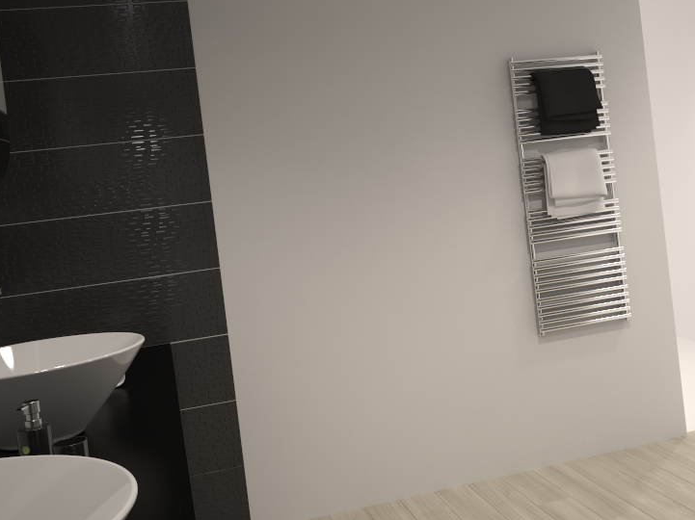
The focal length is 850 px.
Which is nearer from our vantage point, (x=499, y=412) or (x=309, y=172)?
(x=309, y=172)

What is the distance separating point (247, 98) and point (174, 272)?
784mm

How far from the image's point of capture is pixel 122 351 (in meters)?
2.15

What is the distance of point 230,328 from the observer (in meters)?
3.64

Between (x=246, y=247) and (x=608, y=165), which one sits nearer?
(x=246, y=247)

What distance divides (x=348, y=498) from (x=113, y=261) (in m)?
1.43

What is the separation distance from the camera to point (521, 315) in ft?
12.9

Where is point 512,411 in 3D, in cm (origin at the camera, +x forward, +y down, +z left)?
(395, 70, -76)

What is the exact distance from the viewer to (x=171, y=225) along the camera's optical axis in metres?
3.56

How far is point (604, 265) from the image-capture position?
3968 millimetres

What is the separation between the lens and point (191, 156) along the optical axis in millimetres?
3562

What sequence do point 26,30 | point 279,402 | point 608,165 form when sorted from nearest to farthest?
point 26,30
point 279,402
point 608,165

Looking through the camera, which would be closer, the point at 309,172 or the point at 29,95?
the point at 29,95

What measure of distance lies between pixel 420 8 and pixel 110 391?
230cm

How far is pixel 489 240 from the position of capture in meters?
3.88

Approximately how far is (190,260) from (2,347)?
1.18 metres

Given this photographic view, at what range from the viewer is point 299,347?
3712 mm

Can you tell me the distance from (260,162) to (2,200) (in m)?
1.02

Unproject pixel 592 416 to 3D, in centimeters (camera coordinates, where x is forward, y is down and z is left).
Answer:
(404, 74, -116)

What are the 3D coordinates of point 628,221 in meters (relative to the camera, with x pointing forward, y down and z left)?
(4.03, -0.18, -1.35)

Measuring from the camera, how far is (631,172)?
4.02 meters

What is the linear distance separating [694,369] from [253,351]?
10.3 ft

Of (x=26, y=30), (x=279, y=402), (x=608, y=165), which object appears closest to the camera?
(x=26, y=30)
